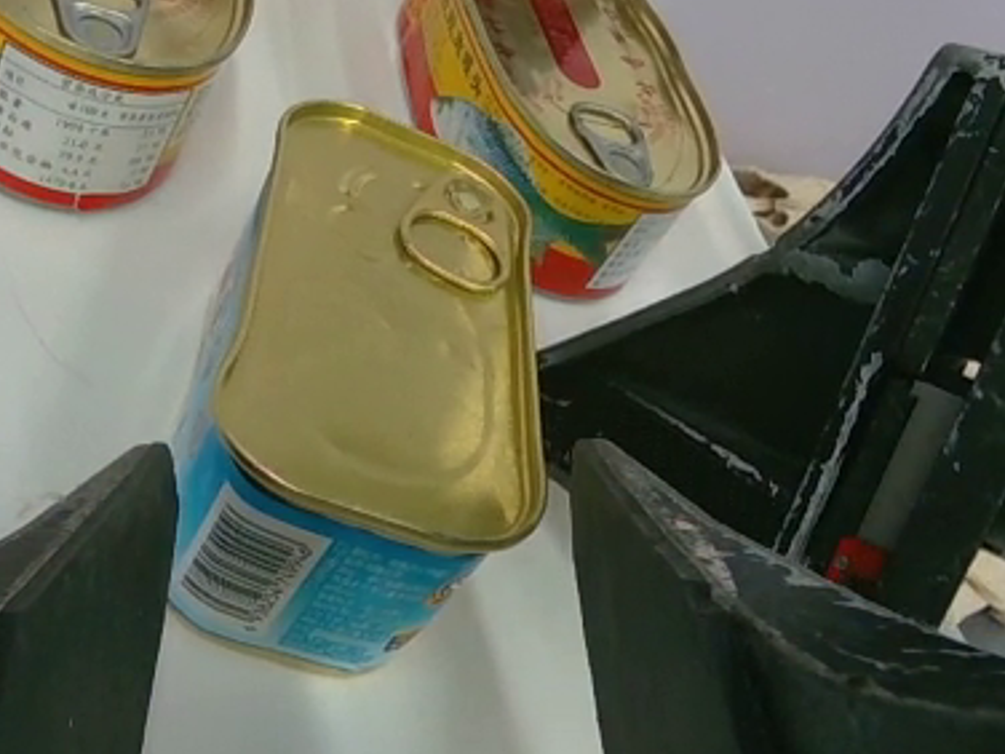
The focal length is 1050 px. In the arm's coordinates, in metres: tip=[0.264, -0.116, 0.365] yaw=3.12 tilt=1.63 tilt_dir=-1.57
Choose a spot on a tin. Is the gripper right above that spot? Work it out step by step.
Tin: at (359, 437)
Where the gripper would land: (357, 480)
Offset right in the picture ≈ 0.000 m
Offset up in the picture ≈ 0.008 m
Picture right, in the arm's axes = (cos(yaw), sin(yaw)) = (cos(3.12), sin(3.12)) = (-1.000, 0.022)
Picture up, in the arm's axes = (-sin(yaw), cos(yaw)) = (-0.022, -1.000)
Move = offset right * picture right + offset up * picture up = 0.000 * (-1.000, 0.022) + 0.008 * (-0.022, -1.000) = (0.000, -0.008) m
Target = tip + move = (0.264, -0.116) + (0.000, -0.008) = (0.264, -0.124) m
Length of the move = sqrt(0.000^2 + (-0.008)^2) = 0.008 m
Lined up (within 0.02 m)? 0.008 < 0.02, so yes
